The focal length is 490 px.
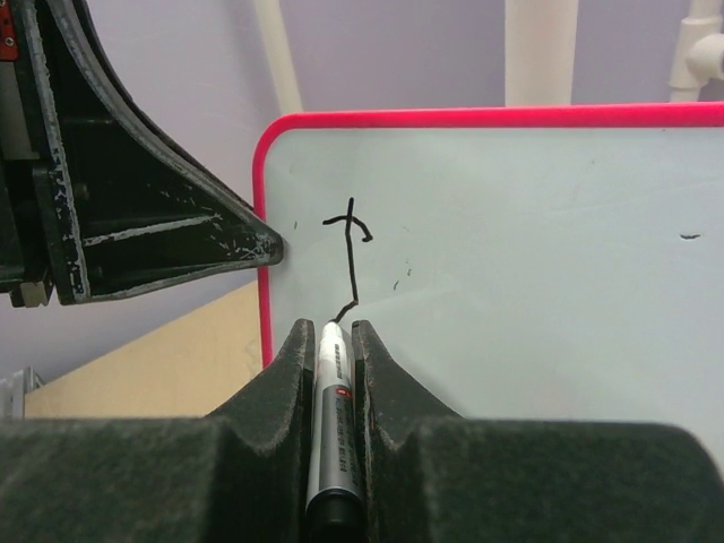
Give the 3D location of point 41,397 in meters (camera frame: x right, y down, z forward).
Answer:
(-0.341, 0.134, 0.502)

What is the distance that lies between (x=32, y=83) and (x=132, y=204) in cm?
4.8

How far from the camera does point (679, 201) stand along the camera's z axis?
136mm

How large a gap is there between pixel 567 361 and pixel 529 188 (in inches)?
2.24

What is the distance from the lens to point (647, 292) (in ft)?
0.473

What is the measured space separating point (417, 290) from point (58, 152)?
0.128 meters

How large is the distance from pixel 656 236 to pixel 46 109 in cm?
17.9

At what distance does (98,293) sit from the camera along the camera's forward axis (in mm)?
169

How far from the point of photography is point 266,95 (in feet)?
1.803

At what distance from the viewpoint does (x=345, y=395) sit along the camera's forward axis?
0.364 feet

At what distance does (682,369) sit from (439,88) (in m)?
0.593

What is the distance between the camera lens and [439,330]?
0.183 m

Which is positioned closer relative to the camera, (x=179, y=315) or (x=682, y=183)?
(x=682, y=183)

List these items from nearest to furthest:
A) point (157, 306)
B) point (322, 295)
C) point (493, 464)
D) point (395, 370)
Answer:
1. point (493, 464)
2. point (395, 370)
3. point (322, 295)
4. point (157, 306)

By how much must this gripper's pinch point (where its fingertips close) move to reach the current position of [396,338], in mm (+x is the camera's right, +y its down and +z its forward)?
(22, -2, 46)

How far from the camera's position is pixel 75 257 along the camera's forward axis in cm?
15.8

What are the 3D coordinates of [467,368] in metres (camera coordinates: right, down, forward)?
(0.038, 0.035, 0.180)

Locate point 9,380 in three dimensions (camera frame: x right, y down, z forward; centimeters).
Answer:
(-39.7, 12.3, 52.9)

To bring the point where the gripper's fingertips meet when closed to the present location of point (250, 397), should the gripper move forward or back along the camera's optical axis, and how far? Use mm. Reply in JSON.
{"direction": "back", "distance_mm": 47}

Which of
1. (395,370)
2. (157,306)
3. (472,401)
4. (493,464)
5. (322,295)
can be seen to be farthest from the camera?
(157,306)

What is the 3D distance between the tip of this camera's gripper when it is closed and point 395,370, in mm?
37

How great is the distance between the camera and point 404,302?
0.189 meters

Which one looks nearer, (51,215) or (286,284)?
(51,215)

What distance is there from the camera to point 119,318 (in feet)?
1.865

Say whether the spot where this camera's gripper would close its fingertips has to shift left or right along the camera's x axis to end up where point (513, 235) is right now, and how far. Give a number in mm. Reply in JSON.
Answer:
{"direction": "right", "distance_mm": 57}

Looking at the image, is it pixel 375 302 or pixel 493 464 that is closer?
pixel 493 464

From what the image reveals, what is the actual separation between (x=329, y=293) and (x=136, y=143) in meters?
0.093
